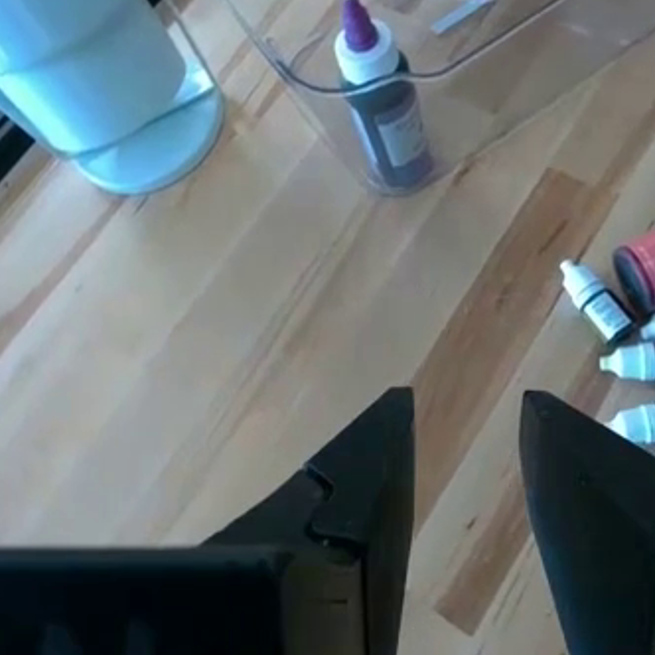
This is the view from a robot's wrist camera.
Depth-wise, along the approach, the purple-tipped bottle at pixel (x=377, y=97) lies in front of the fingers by 22.6cm.
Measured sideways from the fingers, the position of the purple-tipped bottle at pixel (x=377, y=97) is 3.1cm to the left.
